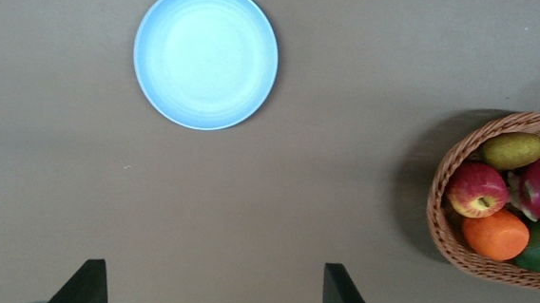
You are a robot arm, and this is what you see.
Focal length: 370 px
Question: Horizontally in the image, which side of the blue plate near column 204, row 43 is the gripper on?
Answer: Right.

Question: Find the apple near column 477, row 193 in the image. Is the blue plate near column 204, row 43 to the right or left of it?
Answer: Left.

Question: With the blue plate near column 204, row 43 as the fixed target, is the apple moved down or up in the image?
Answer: Up.

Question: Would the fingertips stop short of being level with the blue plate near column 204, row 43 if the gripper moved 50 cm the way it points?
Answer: No.

